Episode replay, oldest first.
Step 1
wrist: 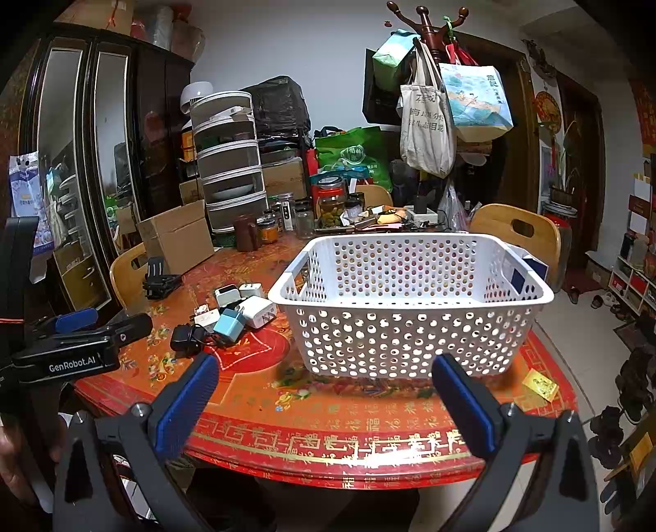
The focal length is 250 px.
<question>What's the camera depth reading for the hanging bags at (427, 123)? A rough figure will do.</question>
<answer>815 mm.</answer>
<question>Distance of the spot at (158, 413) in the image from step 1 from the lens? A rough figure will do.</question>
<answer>64 mm.</answer>
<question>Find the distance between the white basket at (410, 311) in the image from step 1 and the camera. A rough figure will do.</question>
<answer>216 mm.</answer>
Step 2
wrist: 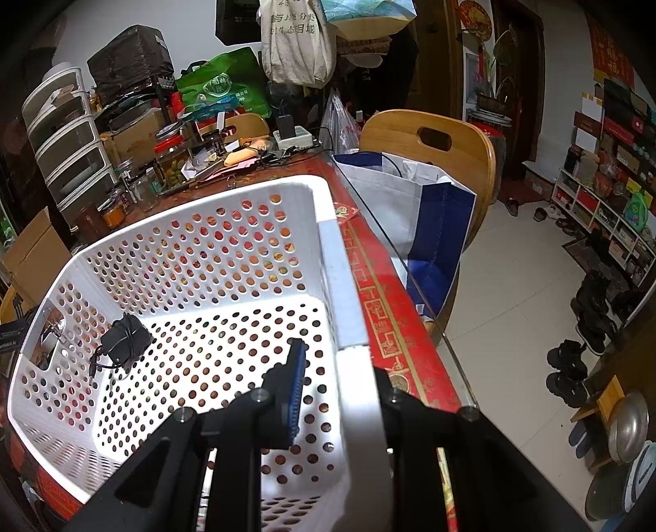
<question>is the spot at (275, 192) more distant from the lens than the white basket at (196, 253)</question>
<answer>No.</answer>
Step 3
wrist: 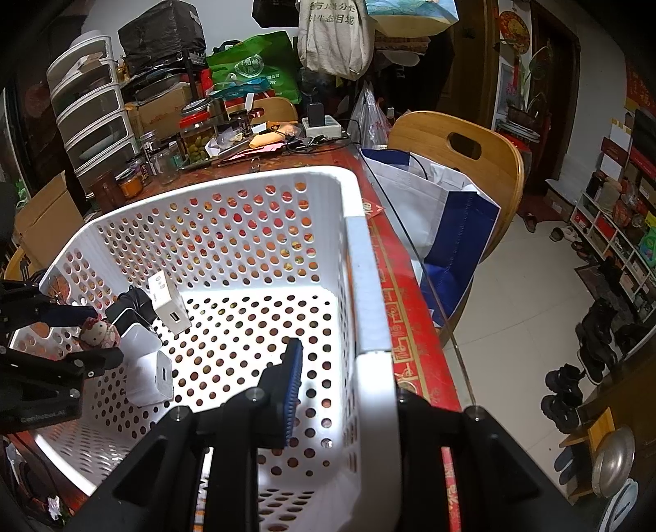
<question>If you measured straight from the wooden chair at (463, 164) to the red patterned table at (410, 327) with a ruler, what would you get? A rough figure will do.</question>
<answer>460 mm.</answer>
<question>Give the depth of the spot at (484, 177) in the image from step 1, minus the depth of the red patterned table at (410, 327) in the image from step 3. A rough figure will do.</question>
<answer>781 mm.</answer>
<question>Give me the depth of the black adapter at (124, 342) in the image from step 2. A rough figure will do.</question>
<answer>201 mm.</answer>
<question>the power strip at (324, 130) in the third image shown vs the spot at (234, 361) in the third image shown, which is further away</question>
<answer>The power strip at (324, 130) in the third image shown.</answer>
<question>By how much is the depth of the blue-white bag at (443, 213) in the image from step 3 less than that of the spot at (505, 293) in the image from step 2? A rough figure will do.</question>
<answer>691 mm.</answer>
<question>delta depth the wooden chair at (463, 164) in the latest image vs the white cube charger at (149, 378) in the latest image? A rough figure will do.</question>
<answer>307 mm.</answer>
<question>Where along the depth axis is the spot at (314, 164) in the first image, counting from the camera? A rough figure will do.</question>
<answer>1400 mm.</answer>
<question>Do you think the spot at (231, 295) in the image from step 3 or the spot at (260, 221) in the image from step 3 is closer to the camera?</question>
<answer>The spot at (260, 221) in the image from step 3.</answer>
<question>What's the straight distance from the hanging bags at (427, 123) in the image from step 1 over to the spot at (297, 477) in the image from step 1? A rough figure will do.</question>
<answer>1129 mm.</answer>
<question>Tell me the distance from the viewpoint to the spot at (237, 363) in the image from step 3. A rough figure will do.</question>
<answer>196 mm.</answer>
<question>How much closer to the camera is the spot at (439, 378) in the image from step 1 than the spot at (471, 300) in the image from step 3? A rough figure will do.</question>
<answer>1045 mm.</answer>
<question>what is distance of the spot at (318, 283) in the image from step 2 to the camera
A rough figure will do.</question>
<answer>234 mm.</answer>
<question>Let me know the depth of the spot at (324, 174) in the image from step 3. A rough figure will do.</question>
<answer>162 mm.</answer>
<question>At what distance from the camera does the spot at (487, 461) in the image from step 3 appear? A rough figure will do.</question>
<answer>45 mm.</answer>
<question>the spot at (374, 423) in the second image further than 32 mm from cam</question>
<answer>Yes.</answer>
